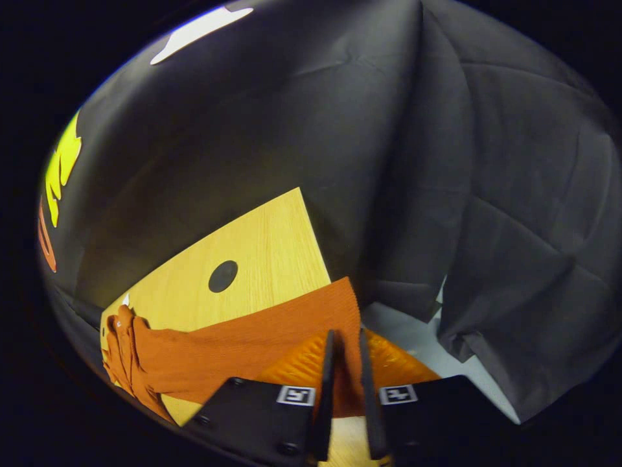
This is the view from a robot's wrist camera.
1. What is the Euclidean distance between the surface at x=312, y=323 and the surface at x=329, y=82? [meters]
I get 0.372 meters.
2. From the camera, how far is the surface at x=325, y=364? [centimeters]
About 8.6 centimeters from the camera.
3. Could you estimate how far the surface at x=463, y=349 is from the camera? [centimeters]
That's 42.2 centimeters.
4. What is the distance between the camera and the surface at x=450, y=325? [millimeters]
Roughly 485 millimeters.
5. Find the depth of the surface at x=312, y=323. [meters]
I'd say 0.148 meters.
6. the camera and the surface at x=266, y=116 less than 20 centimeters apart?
No.
